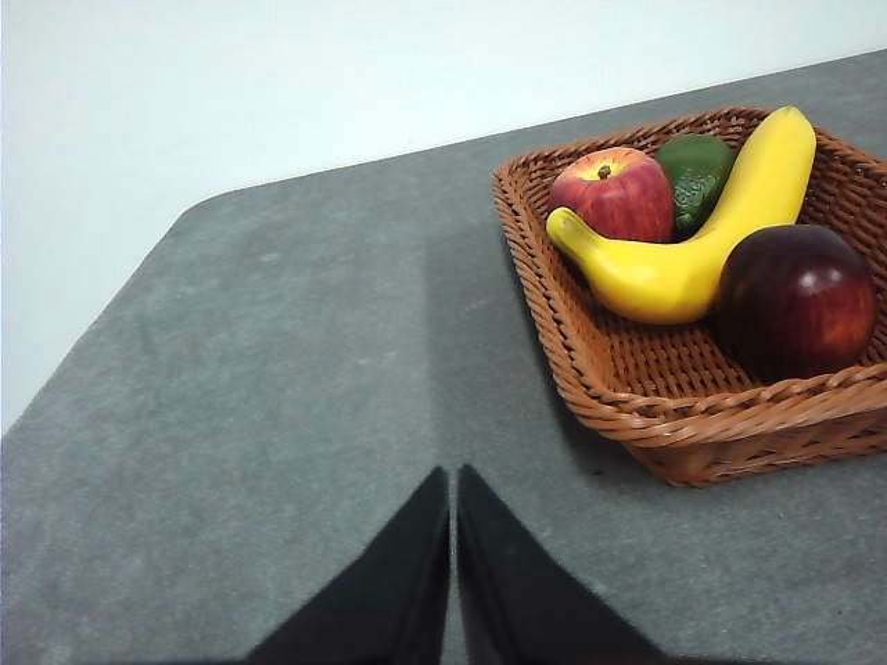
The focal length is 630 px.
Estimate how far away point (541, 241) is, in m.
0.34
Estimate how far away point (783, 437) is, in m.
0.23
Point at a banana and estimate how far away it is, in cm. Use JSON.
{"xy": [652, 283], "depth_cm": 29.5}
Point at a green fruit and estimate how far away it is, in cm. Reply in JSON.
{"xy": [695, 160], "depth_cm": 37.4}
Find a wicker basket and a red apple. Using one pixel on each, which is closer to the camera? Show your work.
Wicker basket: at (679, 437), depth ~ 20.5 cm
Red apple: at (617, 187), depth ~ 33.2 cm
Depths: 20.5 < 33.2
Closer: wicker basket
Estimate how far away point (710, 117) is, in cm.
42.7
